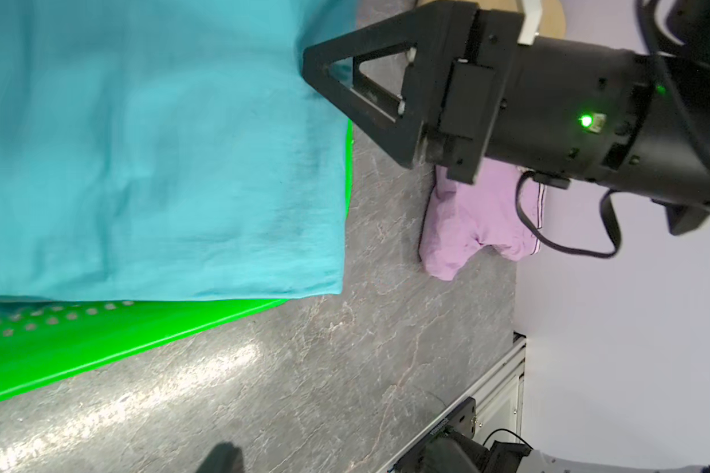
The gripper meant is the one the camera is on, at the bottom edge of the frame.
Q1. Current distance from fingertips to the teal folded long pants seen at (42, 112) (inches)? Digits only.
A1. 6.2

